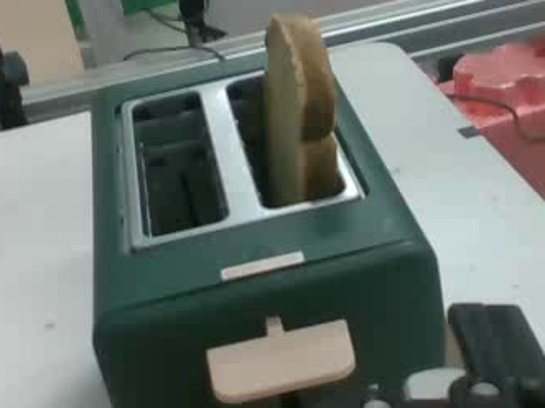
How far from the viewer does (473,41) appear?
3.629 feet

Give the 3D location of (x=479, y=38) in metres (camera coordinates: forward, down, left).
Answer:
(1.107, -0.187, -0.233)

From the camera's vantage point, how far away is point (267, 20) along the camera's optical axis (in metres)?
1.259

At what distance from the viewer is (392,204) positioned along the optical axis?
1.238ft

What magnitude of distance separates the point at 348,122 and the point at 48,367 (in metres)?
0.253

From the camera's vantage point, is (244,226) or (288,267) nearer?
(288,267)

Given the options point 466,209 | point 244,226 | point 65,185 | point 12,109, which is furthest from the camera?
point 12,109

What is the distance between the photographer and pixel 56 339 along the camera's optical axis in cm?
61.1

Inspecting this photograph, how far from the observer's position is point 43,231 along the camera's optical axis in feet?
2.370

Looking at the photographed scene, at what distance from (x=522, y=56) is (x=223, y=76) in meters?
0.871

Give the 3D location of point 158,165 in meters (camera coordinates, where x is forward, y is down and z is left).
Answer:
(0.509, -0.020, 0.058)

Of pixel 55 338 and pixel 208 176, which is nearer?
pixel 208 176

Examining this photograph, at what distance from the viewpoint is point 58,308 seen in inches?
25.13

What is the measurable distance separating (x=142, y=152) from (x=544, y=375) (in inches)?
14.81

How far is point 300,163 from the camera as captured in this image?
0.402m

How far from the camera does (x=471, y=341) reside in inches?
6.41

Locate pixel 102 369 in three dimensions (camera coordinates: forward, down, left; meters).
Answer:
(0.357, 0.058, 0.059)

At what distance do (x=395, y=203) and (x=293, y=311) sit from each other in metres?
0.061

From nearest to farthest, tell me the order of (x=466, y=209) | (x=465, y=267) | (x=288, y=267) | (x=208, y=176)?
(x=288, y=267) → (x=208, y=176) → (x=465, y=267) → (x=466, y=209)

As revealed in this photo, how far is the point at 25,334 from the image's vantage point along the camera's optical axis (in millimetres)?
622

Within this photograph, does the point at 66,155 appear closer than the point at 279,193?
No

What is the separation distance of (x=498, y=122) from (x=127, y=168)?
871 mm

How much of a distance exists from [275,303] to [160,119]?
177mm
